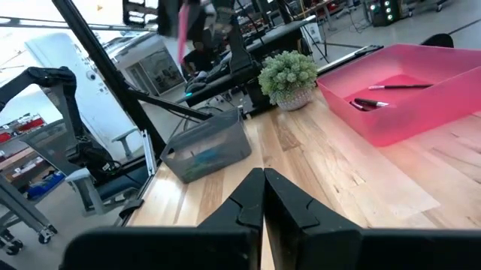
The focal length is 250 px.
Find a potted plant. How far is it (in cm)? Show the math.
Position in the image: (288, 75)
Opposite edges: (280, 107), (293, 52)
Apparent span = √((293 - 280)² + (107 - 52)²) = 57 px
True span ≈ 13.8 cm
Depth = focal length · true span / apparent span = 250 · 13.8 / 57 = 60.5 cm
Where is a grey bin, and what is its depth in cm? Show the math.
Position in the image: (211, 145)
Opposite edges: (167, 165), (243, 130)
Apparent span = √((243 - 167)² + (165 - 130)²) = 84 px
True span ≈ 18.8 cm
Depth = focal length · true span / apparent span = 250 · 18.8 / 84 = 56.0 cm
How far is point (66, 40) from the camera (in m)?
3.843
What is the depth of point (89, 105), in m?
3.999
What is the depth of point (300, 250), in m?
0.060
